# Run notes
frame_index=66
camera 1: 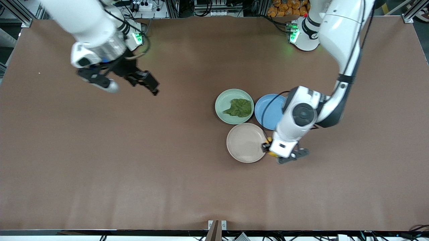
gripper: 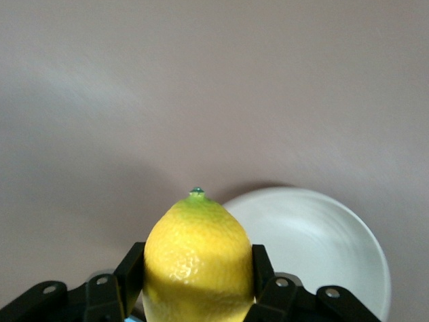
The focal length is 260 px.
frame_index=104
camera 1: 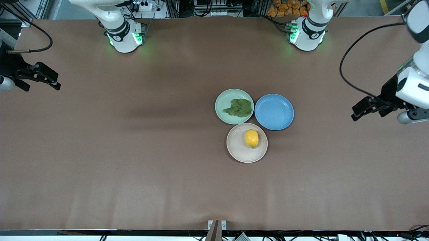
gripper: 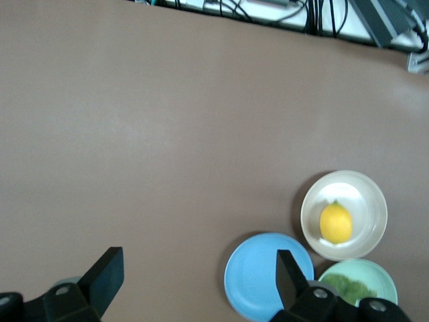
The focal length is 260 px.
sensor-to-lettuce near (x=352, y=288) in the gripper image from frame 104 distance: 581 millimetres
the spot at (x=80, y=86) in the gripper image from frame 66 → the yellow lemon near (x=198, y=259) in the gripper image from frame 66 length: 195 millimetres
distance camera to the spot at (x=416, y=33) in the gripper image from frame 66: 241 millimetres
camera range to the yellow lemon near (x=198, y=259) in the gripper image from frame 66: 124 millimetres
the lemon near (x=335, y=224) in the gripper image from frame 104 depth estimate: 536 millimetres
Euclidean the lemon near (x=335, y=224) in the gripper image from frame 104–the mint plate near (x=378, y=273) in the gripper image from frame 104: 177 millimetres
